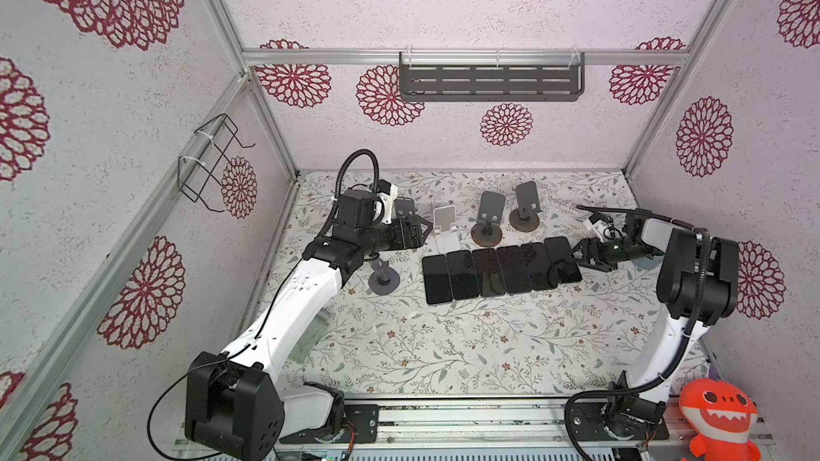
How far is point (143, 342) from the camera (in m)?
0.66
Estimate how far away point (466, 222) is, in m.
1.10
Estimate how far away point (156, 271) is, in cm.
69.3
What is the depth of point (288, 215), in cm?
114.6
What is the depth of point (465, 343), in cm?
86.8
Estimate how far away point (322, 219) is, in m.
1.11
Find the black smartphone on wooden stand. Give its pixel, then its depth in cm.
(462, 270), 100.0 cm
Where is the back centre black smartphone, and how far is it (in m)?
(440, 292), 0.948 m
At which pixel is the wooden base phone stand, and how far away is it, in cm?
(487, 232), 106.1 cm
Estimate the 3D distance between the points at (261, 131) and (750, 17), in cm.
129.9
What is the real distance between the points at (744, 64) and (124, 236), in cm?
130.2
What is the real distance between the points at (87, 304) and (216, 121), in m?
0.45
